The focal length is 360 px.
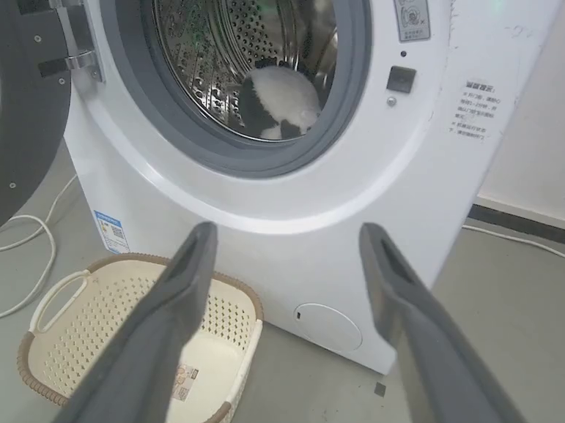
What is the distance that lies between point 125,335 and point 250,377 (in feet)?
1.895

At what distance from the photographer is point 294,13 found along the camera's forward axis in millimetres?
701

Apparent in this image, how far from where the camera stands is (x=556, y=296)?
74.3 centimetres

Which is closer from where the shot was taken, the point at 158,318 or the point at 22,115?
the point at 158,318

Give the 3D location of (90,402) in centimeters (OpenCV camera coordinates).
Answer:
(-3.2, 3.2, 5.8)

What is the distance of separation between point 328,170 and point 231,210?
17.6 centimetres

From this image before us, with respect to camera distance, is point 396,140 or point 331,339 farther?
point 331,339

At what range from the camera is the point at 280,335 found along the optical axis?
25.69 inches

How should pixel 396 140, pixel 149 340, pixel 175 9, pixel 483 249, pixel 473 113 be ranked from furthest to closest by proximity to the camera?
pixel 483 249 > pixel 175 9 > pixel 396 140 > pixel 473 113 > pixel 149 340

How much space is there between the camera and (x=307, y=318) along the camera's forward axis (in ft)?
1.887

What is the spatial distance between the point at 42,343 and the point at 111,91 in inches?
14.39

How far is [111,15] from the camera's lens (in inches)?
17.02

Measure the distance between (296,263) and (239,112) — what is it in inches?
12.19

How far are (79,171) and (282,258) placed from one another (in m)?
0.399

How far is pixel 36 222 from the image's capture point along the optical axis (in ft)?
2.840

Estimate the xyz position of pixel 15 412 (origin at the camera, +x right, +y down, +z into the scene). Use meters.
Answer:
(-0.412, 0.310, 0.527)

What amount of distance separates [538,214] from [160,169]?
0.848 meters

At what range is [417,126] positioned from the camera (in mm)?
345

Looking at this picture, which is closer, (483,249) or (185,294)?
(185,294)

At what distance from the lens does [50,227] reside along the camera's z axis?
2.793 feet

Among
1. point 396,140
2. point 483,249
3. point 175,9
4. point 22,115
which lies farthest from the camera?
point 483,249

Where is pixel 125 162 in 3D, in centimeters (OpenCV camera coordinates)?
(-24.5, -7.7, 55.4)

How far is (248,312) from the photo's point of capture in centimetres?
55.4
